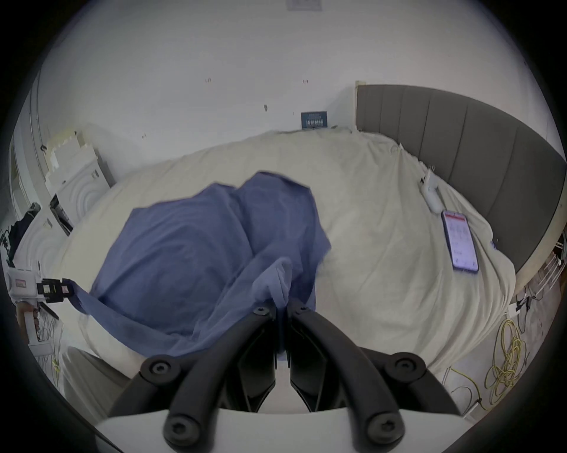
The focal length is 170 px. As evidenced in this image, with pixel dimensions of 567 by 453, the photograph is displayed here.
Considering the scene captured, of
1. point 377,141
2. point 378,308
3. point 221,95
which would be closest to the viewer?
point 378,308

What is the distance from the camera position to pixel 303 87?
32.02 inches

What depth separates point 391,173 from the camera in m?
0.404

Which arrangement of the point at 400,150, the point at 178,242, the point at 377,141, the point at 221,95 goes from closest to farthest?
the point at 178,242 < the point at 400,150 < the point at 377,141 < the point at 221,95

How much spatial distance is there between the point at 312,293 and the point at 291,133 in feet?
3.055

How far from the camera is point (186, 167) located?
2.267ft

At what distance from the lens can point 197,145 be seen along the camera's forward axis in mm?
1014

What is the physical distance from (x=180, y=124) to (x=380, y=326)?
140.4cm

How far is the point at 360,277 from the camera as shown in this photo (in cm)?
23.3

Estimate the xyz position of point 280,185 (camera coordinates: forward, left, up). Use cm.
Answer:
(38.9, 0.8, 9.9)

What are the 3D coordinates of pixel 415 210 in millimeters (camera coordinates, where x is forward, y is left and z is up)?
(304, -300, 38)

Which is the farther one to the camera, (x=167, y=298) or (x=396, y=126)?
(x=396, y=126)

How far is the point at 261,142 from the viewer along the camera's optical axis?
77.4 centimetres

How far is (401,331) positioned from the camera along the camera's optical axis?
6.35 inches

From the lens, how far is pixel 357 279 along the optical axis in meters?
0.232

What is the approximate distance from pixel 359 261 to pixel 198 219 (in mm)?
348

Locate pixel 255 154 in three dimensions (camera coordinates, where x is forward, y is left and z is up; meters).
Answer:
(0.637, 0.118, 0.293)

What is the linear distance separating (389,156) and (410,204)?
27.0 cm

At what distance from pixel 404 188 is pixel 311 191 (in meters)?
0.251

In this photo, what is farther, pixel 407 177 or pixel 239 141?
pixel 239 141

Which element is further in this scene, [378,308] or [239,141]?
[239,141]

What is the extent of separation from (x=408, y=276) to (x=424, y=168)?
0.392 m

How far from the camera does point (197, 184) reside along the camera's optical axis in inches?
20.35
